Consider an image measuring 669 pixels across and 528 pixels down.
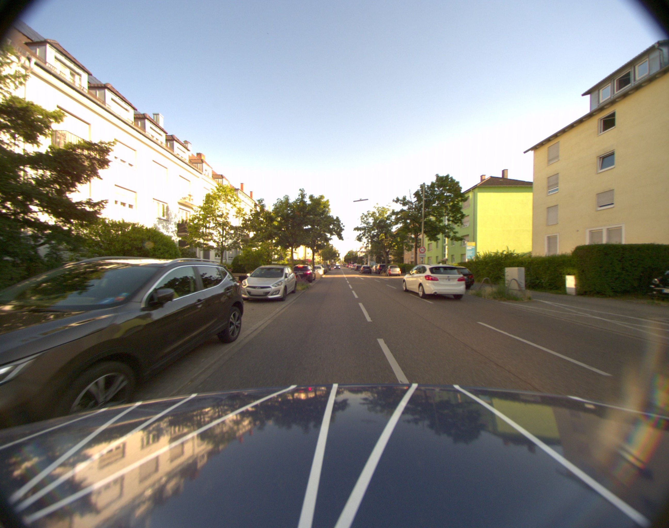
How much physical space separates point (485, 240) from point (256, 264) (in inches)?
1159

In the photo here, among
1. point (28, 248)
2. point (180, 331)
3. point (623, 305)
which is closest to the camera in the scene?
point (180, 331)

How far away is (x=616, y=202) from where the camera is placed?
15684mm

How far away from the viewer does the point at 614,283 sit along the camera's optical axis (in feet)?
32.4

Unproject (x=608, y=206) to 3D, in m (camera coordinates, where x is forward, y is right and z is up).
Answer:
(16.22, 18.86, 4.12)

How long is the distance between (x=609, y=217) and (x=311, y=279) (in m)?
21.5

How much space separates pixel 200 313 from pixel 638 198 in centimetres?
2399

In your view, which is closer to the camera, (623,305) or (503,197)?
(623,305)

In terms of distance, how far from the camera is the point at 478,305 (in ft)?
30.9

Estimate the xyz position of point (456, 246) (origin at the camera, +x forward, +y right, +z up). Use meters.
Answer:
(36.77, 18.85, 3.07)

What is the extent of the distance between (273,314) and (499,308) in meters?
8.45

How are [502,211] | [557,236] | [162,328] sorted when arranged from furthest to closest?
[502,211], [557,236], [162,328]

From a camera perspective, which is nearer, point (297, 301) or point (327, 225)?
point (297, 301)

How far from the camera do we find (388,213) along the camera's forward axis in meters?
35.0

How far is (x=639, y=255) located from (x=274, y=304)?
15.3m

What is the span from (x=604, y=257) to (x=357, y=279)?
16739 millimetres

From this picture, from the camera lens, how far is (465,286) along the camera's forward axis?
8.99m

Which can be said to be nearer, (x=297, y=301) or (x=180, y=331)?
(x=180, y=331)

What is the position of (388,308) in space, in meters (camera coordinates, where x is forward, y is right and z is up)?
(8.54, 1.91, -1.53)

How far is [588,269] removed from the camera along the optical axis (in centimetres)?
1015

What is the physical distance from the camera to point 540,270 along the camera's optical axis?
1279 cm

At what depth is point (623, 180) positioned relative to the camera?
15283 millimetres

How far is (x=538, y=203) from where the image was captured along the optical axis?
2191 centimetres
